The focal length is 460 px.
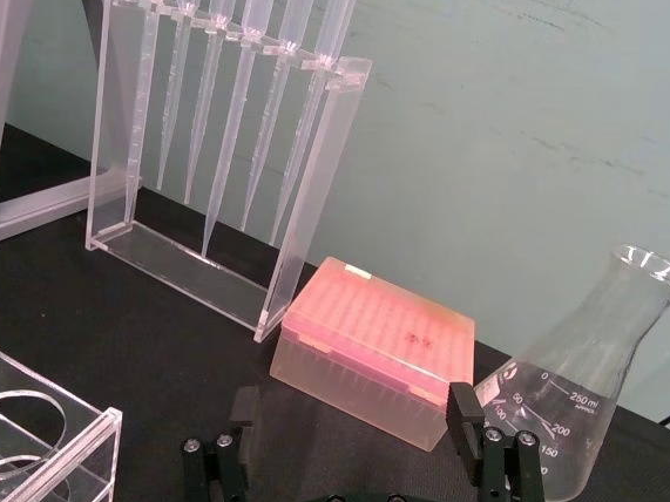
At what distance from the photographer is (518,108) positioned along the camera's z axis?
0.59 metres

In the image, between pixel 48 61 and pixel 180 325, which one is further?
pixel 48 61

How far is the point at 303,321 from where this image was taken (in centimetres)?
27.0

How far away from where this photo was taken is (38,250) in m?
0.32

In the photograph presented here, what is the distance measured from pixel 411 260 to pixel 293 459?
0.49 metres

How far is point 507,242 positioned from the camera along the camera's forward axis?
2.138 feet

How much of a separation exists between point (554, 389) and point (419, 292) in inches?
18.42

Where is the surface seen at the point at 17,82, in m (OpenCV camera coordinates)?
(-0.570, -0.302, 0.802)

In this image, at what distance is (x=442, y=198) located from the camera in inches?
25.86

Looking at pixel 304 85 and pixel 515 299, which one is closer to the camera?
pixel 304 85

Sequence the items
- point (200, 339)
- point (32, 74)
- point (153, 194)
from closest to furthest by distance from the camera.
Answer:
point (200, 339), point (153, 194), point (32, 74)

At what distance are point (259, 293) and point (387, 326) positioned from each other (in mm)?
115

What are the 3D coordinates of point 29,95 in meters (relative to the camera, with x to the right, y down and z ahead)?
(-0.549, -0.280, 0.806)

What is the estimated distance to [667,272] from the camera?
0.24 meters

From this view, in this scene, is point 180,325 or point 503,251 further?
point 503,251

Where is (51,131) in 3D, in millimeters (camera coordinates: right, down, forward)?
(-523, -220, 827)

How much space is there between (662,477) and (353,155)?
498 mm

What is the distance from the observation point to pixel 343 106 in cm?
25.7

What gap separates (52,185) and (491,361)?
411 millimetres

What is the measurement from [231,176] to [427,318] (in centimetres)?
52.4

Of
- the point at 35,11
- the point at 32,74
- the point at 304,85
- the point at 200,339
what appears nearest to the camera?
the point at 200,339

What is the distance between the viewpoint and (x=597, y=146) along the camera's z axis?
0.58 meters

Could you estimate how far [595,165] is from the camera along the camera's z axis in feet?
1.92
